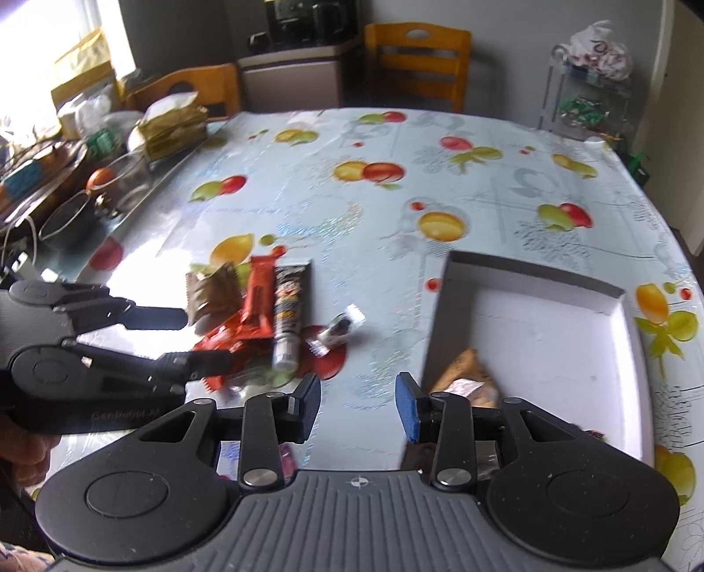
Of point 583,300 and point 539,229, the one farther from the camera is point 539,229.
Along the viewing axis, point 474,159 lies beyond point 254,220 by 6.3 centimetres.
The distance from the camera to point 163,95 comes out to 65.6 centimetres.
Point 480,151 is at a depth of 47.6 centimetres.
